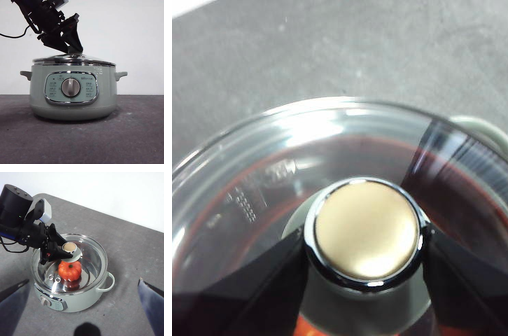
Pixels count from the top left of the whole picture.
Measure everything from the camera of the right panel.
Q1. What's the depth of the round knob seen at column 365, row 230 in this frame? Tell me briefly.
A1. Close to 12.0 cm.

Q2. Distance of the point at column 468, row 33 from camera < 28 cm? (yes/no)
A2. no

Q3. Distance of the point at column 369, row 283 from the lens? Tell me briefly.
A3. Its depth is about 11.1 cm.

